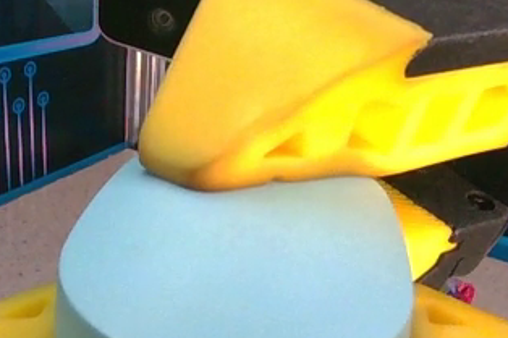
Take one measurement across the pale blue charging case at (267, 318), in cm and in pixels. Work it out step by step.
Actual size ≈ 3.6 cm
Edge pixels: (55, 318), (410, 318)
Apparent size = 410 - 55 = 355 px
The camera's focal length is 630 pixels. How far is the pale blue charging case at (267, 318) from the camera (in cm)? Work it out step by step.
Distance from the camera = focal length · actual size / apparent size = 630 · 3.6 / 355 = 6.4 cm
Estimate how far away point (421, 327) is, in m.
0.071
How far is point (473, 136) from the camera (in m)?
0.103
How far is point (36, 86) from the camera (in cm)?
72.5
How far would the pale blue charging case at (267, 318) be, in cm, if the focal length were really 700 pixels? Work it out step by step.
Distance from the camera = focal length · actual size / apparent size = 700 · 3.6 / 355 = 7.1 cm
